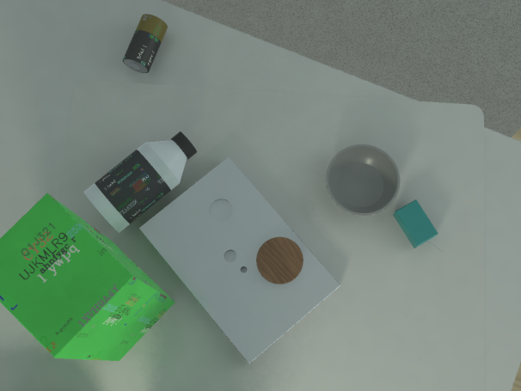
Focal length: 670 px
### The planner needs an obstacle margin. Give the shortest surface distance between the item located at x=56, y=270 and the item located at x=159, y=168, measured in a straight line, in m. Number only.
0.013

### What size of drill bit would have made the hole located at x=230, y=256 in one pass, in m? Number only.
0.014

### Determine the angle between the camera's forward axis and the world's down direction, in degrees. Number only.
15

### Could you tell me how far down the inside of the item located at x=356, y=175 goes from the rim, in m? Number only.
0.023

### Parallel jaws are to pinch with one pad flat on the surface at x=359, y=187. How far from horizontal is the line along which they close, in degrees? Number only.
90

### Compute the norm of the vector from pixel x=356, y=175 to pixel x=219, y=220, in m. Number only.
0.164

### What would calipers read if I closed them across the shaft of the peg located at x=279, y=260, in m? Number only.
0.051

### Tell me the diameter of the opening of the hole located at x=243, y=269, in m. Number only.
0.007

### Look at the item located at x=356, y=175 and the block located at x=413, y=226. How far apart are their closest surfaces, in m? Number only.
0.010

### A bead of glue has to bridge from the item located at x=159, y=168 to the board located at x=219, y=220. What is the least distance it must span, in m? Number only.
0.010

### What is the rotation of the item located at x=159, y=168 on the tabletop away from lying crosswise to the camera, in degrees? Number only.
41

